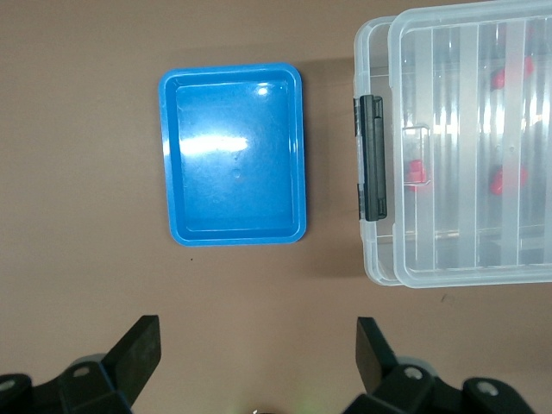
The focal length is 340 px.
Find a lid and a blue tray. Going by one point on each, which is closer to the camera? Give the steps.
Lid: at (470, 65), depth ≈ 45.9 cm
Blue tray: at (233, 118), depth ≈ 64.0 cm
Depths: 45.9 < 64.0
Closer: lid
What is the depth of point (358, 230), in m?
0.663
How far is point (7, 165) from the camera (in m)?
0.666
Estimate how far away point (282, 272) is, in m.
0.680
